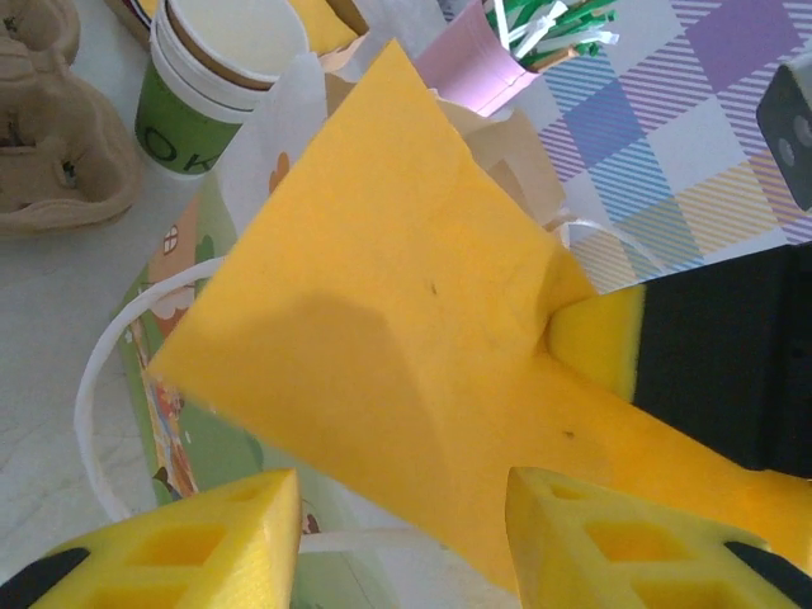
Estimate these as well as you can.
(1) The brown cup carrier at (69, 157) — left of the gripper or not? Format: JSON
Solution: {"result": true}
(2) Question for the scene: gripper goes 26 inches ahead in its facing direction — is the brown cup carrier at (69, 157) still beyond it? Format: JSON
Solution: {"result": false}
(3) The brown cup carrier at (69, 157): does the gripper go up or down in its camera picture to point straight at it? Format: JSON
Solution: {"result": "up"}
